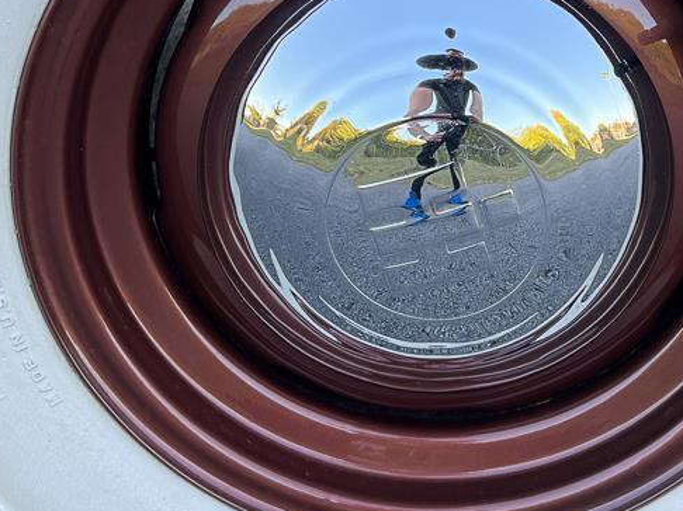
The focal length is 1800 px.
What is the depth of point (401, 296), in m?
0.93
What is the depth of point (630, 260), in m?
0.95
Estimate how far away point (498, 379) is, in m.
0.97
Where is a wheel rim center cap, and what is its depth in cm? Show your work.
Pixel: (439, 162)
Opposite edges: (229, 159), (642, 169)
Span in pixels = √((642 - 229)² + (169 - 159)²) = 413 px
Real span ≈ 21.0 cm
Distance = focal length × real span / span in pixels = 1800 × 21.0 / 413 = 91.5 cm
